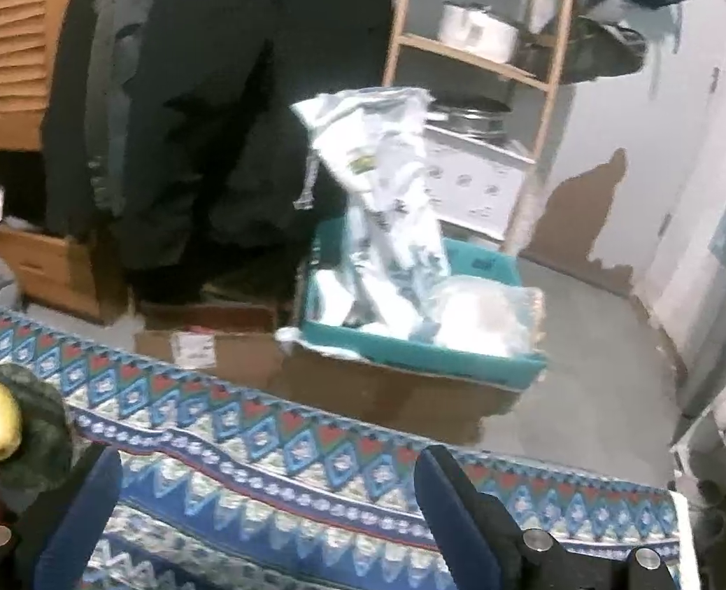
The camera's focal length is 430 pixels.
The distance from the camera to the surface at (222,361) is 29.2 in.
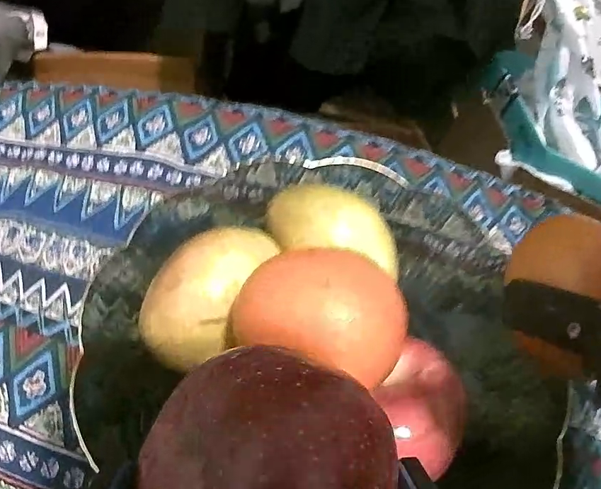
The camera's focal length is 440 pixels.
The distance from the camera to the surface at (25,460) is 6.5 in.
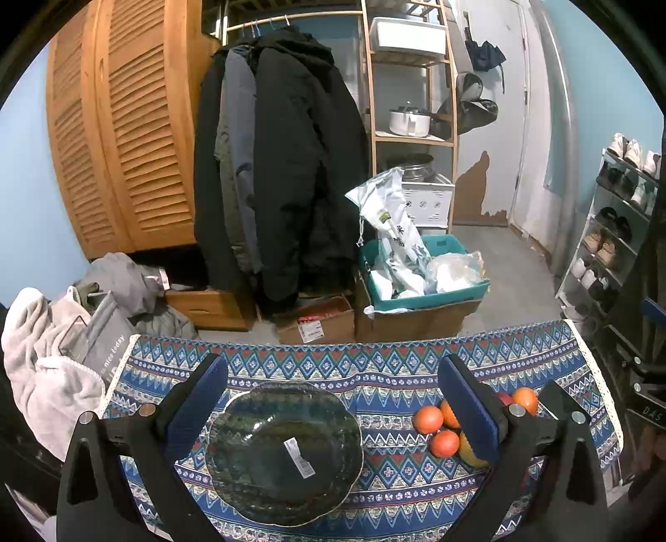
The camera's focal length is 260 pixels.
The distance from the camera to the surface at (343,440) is 13.3 in.
